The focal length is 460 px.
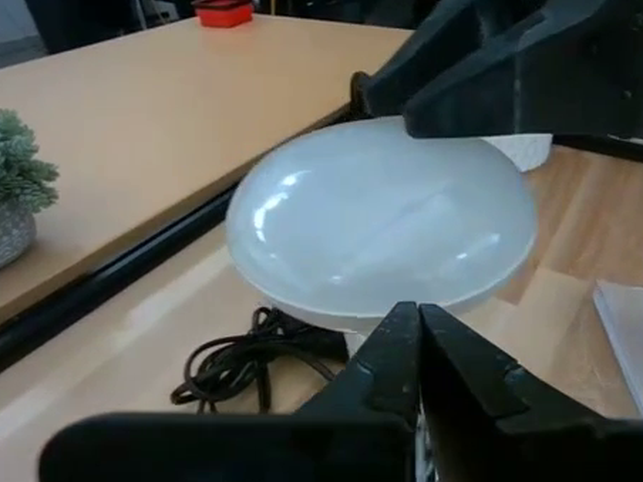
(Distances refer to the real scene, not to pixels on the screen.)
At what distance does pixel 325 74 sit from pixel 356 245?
71.1 cm

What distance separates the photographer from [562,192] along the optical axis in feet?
1.423

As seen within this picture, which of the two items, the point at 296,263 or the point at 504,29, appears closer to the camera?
the point at 296,263

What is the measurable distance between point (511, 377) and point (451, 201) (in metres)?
0.084

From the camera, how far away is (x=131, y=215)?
476mm

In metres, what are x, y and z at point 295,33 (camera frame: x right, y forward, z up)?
(-0.057, 1.039, 0.465)

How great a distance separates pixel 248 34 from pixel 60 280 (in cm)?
81.3

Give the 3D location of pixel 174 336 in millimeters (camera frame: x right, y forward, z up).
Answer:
(-103, 335, -67)

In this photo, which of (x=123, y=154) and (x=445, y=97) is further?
(x=123, y=154)

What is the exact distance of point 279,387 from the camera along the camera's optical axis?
0.291 m

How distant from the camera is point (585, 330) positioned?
29.9 cm

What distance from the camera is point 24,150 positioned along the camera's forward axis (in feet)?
1.239

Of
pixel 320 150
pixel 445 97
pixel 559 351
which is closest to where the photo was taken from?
pixel 445 97

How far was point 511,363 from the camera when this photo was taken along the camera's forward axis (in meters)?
0.071

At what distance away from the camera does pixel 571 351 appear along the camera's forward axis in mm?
287

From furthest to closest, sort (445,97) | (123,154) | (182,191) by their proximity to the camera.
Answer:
(123,154), (182,191), (445,97)

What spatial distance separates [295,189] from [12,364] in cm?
28.3

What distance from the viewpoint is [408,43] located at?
0.152 meters

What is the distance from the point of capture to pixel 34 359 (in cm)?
33.0

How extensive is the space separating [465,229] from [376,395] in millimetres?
88

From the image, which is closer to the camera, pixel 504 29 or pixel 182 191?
pixel 504 29

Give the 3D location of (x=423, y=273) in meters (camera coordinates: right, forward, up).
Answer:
(0.030, 0.133, -0.010)

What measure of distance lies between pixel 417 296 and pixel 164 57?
97.3cm
